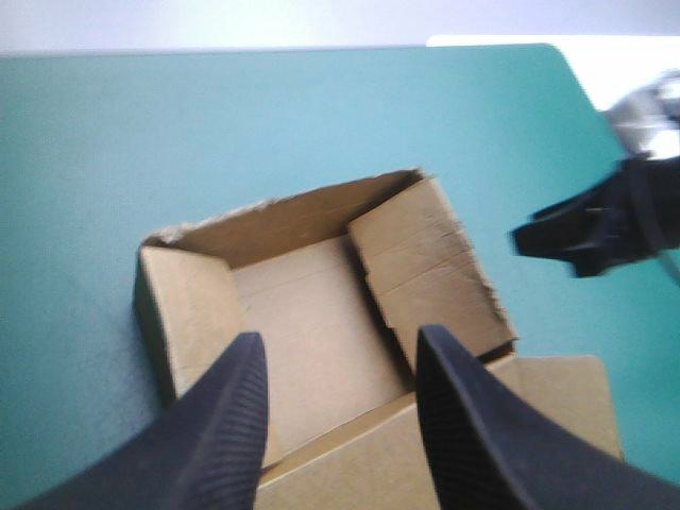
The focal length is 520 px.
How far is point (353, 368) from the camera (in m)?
0.516
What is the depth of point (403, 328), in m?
0.506
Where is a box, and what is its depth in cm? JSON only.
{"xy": [336, 271], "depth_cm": 55.8}
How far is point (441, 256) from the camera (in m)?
0.488
